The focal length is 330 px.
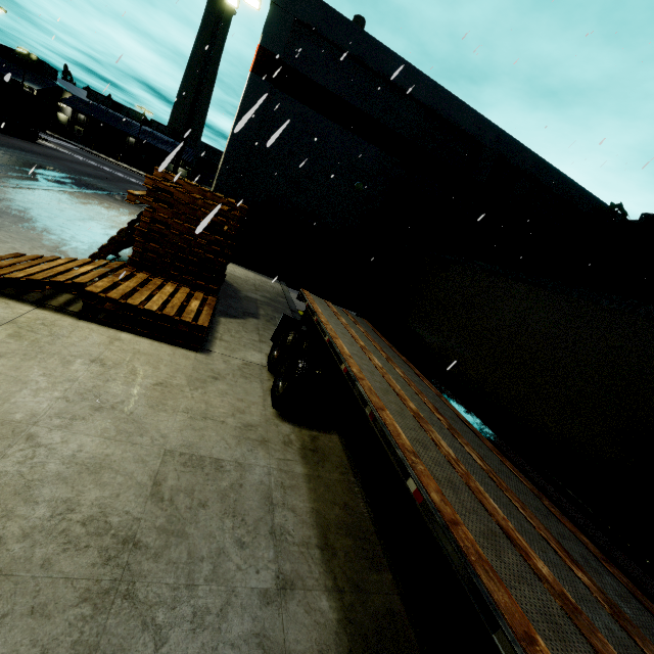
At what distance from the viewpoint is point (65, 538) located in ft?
8.20

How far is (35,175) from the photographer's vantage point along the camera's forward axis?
16578mm

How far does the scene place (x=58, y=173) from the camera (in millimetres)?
20312

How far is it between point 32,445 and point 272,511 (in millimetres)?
2389

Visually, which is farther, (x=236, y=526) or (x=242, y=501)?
(x=242, y=501)

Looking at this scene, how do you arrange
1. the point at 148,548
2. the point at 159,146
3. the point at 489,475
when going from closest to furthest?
1. the point at 148,548
2. the point at 489,475
3. the point at 159,146

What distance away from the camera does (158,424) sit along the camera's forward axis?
3982 mm

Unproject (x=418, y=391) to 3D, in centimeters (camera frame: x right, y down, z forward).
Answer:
(136, 97, 487)

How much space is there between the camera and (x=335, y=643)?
2.60 metres

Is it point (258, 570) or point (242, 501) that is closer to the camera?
point (258, 570)

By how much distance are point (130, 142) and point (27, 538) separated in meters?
87.4

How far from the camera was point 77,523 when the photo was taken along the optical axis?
2621mm

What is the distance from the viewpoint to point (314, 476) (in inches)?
168

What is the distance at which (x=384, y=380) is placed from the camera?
4559 mm

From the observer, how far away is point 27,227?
8.34 m

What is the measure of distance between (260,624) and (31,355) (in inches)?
163

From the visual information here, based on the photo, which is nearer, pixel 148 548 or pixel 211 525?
pixel 148 548

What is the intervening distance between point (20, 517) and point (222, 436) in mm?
2002

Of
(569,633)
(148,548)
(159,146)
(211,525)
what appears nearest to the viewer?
(569,633)

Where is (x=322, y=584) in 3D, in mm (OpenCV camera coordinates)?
(-42, 2358, 3000)

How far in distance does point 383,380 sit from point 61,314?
527 centimetres

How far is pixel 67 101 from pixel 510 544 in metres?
88.7

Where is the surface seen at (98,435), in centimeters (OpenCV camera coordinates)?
(-243, 116, 347)
